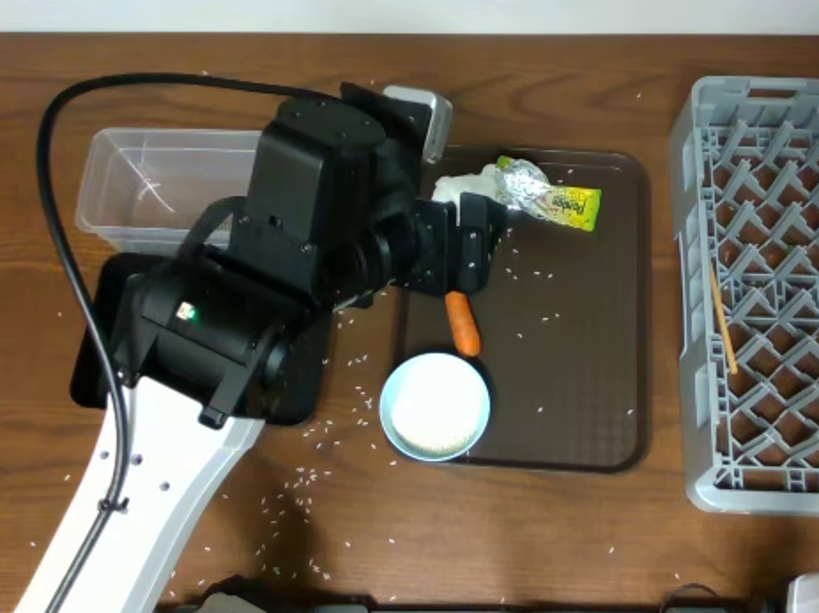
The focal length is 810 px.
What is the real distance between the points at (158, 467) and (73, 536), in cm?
5.2
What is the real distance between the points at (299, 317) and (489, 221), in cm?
16.4
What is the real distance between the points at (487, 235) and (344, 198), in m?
0.13
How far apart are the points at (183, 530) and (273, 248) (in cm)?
15.1
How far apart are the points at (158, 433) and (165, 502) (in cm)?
3.3
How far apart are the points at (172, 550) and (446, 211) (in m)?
0.25
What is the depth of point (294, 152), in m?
0.39
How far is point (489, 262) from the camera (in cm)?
56.0
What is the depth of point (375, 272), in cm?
49.3
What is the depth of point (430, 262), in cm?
52.7
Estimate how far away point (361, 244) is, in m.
0.48
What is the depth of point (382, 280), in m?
0.51
